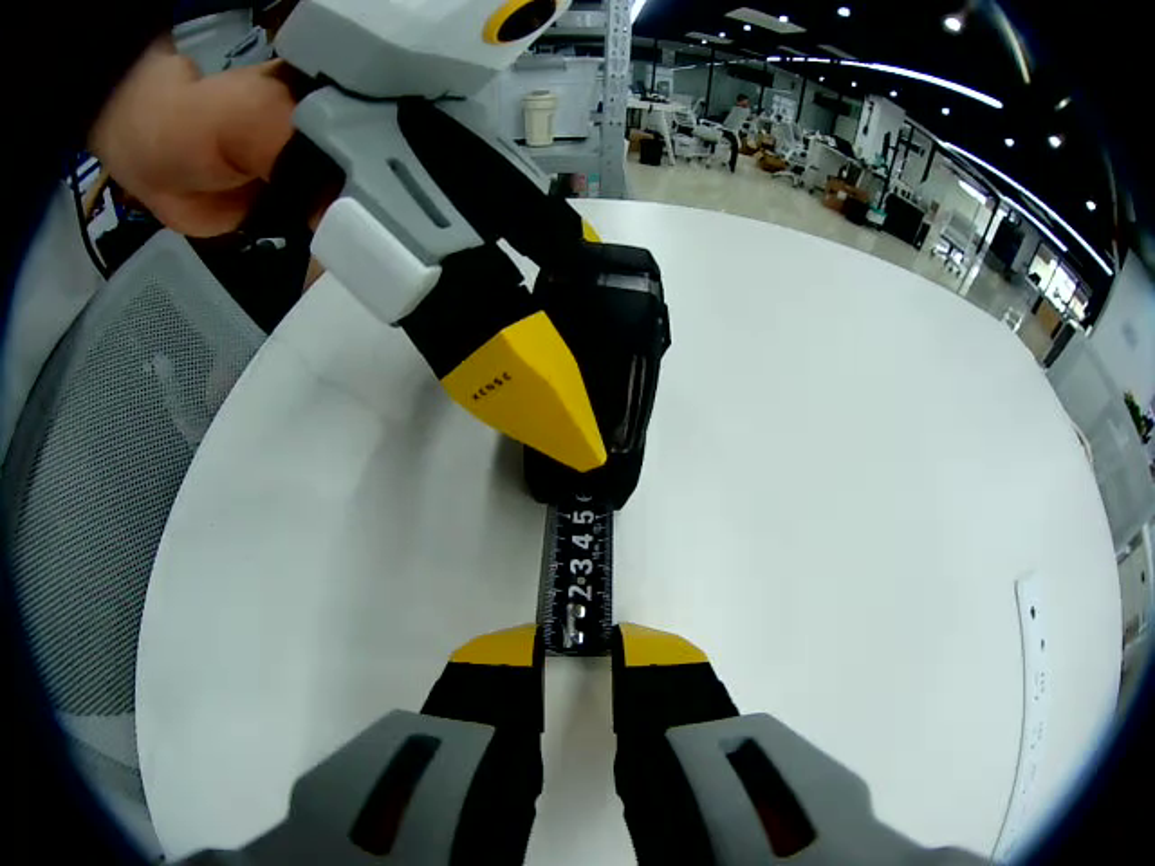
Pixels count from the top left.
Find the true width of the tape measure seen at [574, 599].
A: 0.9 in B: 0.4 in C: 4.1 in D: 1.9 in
A: 0.9 in

